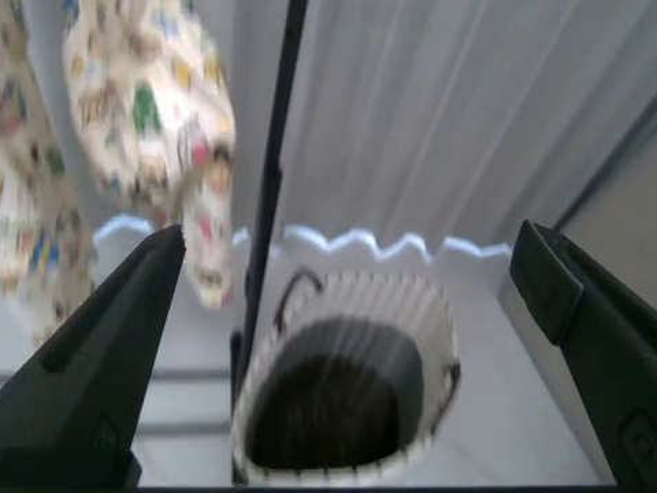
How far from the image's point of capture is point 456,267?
1.697 meters

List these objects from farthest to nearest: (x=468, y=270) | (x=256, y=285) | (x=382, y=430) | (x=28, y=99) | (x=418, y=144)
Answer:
(x=468, y=270) → (x=418, y=144) → (x=382, y=430) → (x=256, y=285) → (x=28, y=99)

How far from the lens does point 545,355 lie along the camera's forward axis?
1.430m

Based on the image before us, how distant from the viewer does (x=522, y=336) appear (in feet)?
5.018

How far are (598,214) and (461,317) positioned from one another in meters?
0.523

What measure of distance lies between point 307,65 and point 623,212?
3.159 feet

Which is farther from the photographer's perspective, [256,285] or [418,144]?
[418,144]

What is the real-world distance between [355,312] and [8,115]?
0.759 meters

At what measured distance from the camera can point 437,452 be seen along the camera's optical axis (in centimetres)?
115.1

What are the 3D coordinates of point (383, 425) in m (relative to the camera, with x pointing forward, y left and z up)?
(1.073, -0.134, -0.435)

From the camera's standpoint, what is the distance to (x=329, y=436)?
1084mm

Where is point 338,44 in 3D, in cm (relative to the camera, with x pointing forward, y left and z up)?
(108.6, -2.5, 49.8)

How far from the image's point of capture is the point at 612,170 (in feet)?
4.534

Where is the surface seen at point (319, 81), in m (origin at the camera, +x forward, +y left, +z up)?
(1.151, 0.024, 0.431)

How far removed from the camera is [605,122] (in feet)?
4.616

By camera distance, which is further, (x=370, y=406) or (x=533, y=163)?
(x=533, y=163)

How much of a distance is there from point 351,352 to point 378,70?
29.01 inches

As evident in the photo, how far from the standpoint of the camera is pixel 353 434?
3.589 feet

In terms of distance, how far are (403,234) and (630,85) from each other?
82.6 centimetres

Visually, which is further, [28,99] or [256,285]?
[256,285]

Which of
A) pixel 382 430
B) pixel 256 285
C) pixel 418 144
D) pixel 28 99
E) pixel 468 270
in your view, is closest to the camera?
pixel 28 99

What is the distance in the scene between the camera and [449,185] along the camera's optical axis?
59.27 inches

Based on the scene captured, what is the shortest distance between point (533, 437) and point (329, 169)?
98.2cm
